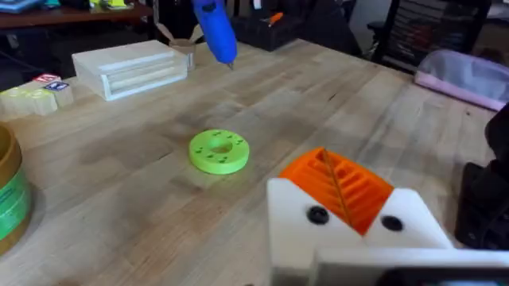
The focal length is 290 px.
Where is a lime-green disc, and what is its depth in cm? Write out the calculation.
Location: (218, 146)
Endpoints: (188, 151), (249, 151)
Apparent size = 249 - 188 = 61 px
Physical size ≈ 8.9 cm
Depth = focal length · physical size / apparent size = 290 · 8.9 / 61 = 42.3 cm
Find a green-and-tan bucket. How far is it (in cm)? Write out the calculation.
Location: (14, 191)
Endpoints: (15, 138), (15, 243)
Apparent size = 243 - 138 = 105 px
Physical size ≈ 10.7 cm
Depth = focal length · physical size / apparent size = 290 · 10.7 / 105 = 29.6 cm
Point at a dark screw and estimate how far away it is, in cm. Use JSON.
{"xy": [316, 213], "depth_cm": 11.3}
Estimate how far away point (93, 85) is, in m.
0.548
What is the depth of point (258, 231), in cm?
34.6
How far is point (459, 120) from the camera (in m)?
0.661
